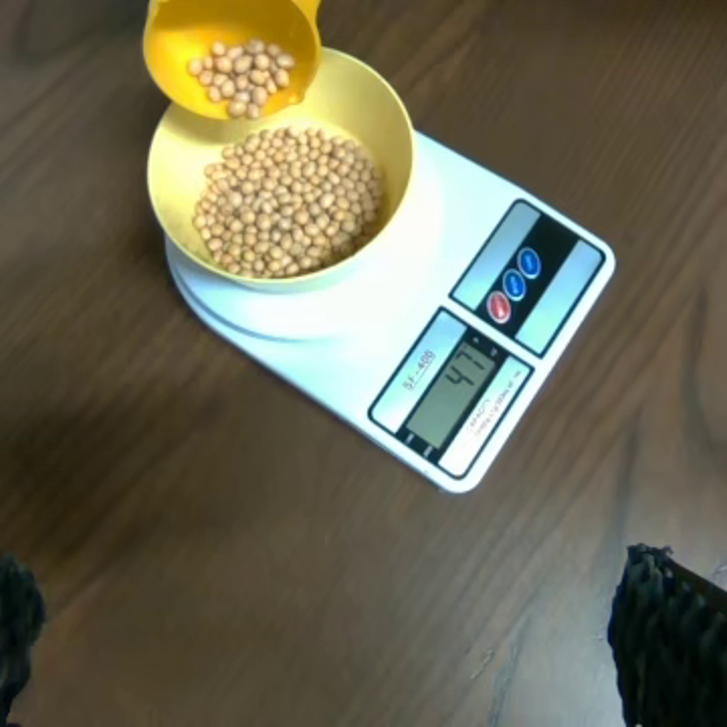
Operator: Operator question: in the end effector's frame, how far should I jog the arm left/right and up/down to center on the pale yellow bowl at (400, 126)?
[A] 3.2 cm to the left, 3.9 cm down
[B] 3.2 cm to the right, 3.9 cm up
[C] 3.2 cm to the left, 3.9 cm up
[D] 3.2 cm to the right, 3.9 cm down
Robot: [B] 3.2 cm to the right, 3.9 cm up
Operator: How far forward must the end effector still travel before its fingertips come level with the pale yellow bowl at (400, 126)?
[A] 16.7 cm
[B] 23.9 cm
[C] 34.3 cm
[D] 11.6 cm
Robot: [B] 23.9 cm
